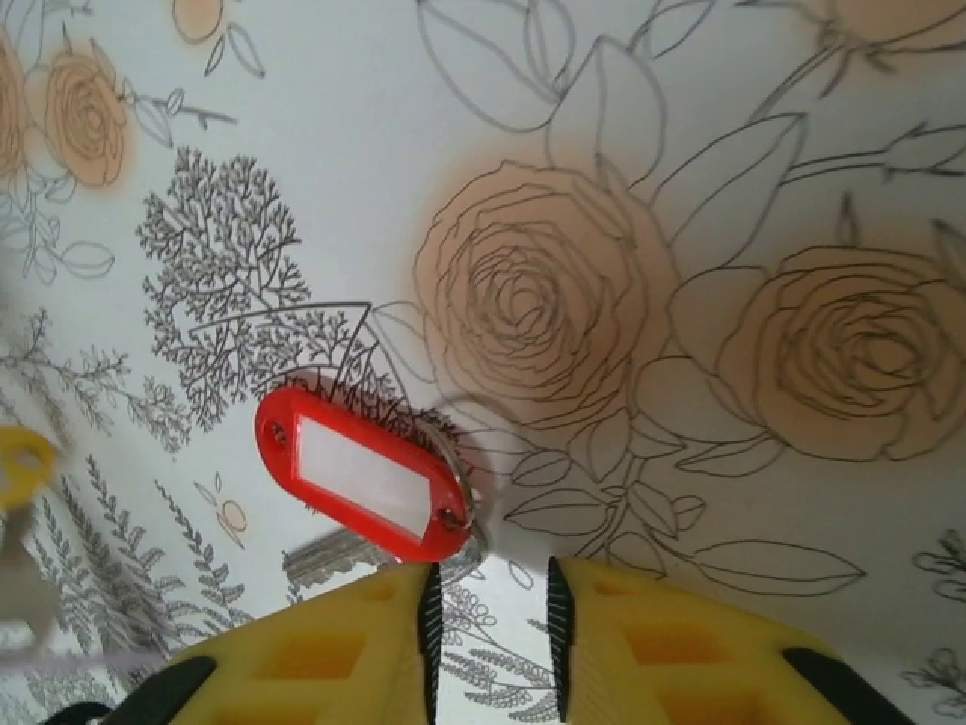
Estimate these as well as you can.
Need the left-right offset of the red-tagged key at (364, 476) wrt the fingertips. Around 23 mm left.
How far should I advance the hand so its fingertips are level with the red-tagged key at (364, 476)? 17 mm forward.
